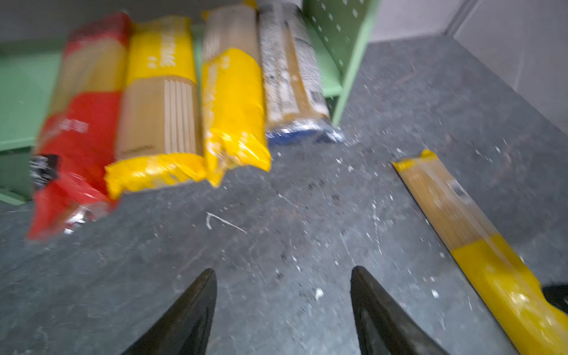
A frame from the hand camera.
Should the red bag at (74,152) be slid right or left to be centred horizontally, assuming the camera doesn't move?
right
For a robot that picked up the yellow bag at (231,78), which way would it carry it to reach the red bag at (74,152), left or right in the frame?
left
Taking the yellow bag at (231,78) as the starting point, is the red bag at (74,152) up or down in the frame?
down
